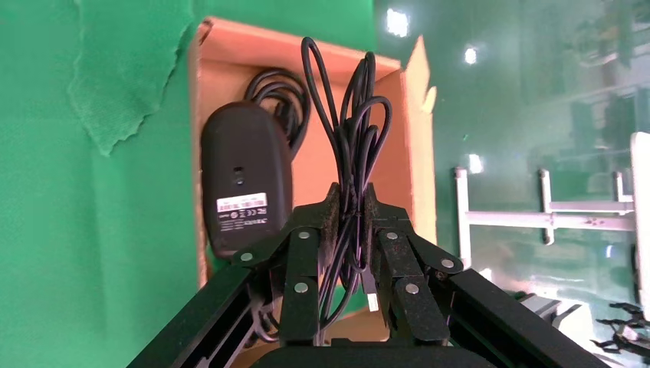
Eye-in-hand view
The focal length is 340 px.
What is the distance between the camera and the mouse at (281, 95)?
26.4 centimetres
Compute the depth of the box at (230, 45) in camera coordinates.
21.8 centimetres
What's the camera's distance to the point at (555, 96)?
193.6 centimetres
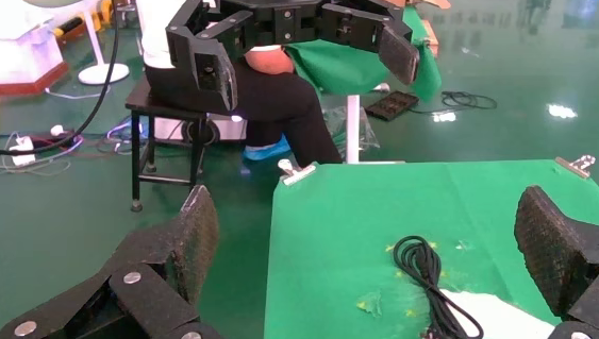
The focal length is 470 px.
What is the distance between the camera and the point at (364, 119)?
249.1 centimetres
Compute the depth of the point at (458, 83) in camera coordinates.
276.2 centimetres
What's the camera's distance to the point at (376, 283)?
63.5 centimetres
